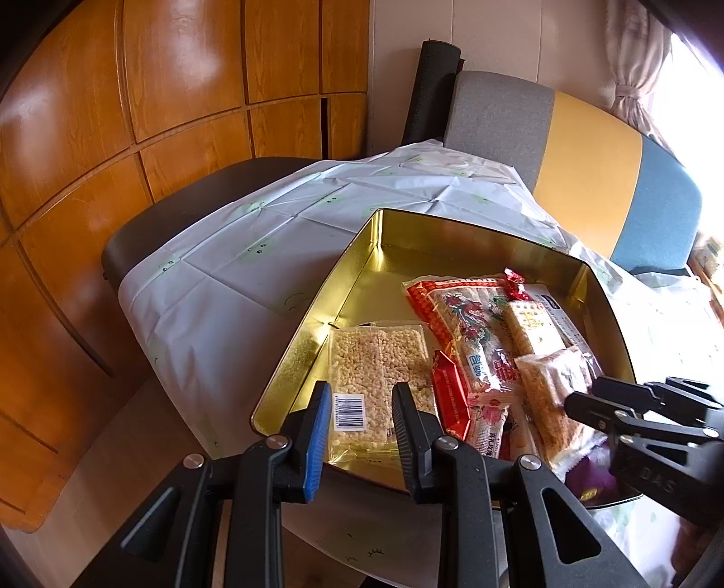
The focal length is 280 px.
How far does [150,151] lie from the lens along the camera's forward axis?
1.500 feet

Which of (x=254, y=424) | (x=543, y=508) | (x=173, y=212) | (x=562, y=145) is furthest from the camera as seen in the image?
(x=562, y=145)

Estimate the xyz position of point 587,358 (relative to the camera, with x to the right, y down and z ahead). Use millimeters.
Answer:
(200, 37, 182)

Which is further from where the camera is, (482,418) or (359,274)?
(359,274)

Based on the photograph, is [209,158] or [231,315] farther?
[209,158]

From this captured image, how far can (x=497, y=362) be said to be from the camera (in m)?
0.20

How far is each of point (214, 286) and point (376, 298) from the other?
0.19 metres

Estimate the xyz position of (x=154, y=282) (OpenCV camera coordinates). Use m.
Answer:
(-0.277, -0.046, 0.299)

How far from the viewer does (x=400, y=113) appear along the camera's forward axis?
1092 mm

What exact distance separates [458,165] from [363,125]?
820 mm

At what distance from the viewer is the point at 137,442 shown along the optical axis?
2.084ft

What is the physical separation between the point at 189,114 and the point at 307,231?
0.59 meters

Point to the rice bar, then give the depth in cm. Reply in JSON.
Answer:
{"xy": [376, 362], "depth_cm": 19.8}

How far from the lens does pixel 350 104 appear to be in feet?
3.34

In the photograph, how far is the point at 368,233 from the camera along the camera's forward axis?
292 mm

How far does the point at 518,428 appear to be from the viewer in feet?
0.51

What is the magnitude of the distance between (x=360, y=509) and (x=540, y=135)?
3.579 ft

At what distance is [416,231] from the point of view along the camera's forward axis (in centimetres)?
31.4
